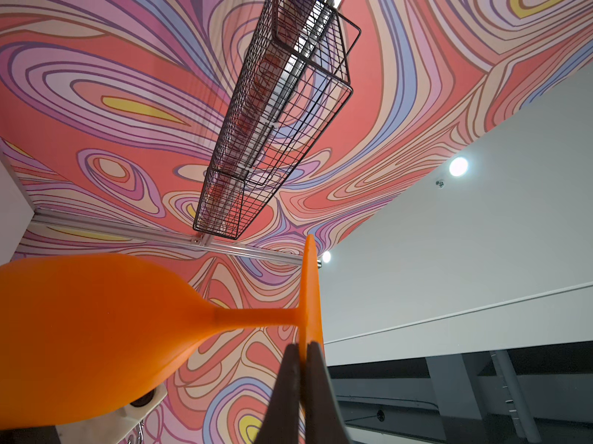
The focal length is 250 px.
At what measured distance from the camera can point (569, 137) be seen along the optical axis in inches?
48.56

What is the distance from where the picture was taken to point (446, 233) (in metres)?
1.698

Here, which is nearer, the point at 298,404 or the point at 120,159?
the point at 298,404

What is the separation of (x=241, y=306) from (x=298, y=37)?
774mm

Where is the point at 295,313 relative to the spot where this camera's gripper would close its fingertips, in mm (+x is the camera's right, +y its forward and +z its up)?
(1, 15, 12)

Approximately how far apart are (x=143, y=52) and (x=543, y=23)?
634 mm

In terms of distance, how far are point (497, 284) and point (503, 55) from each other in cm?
139.5

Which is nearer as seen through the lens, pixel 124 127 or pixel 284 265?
pixel 124 127

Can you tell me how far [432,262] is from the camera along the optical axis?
175.6 centimetres

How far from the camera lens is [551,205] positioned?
125.6cm

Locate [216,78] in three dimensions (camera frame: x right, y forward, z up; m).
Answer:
(-0.141, 0.435, 0.237)

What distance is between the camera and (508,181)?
1433mm

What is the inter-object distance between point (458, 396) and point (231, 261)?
1927mm

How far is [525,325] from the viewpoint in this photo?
4.270 ft

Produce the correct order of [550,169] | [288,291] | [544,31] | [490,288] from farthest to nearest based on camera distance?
1. [490,288]
2. [550,169]
3. [288,291]
4. [544,31]

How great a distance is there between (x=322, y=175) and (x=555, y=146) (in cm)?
141.6

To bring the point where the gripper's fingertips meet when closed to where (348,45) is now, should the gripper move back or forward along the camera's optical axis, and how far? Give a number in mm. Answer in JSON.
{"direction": "forward", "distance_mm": 308}

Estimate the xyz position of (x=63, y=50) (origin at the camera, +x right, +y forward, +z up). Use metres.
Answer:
(-0.358, 0.378, 0.246)

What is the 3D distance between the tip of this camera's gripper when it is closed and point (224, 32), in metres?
0.442

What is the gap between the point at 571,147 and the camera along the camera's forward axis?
1221 millimetres

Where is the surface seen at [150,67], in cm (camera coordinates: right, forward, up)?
(-24.3, 41.0, 24.1)

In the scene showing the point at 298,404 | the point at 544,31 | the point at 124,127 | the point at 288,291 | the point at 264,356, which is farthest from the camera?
the point at 288,291

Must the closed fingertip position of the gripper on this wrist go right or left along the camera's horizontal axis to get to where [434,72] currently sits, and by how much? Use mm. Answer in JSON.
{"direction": "right", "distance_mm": 254}

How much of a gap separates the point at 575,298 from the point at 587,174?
544mm

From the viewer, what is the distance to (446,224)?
5.596ft

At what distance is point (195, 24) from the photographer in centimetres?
36.4

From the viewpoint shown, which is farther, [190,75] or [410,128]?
[410,128]
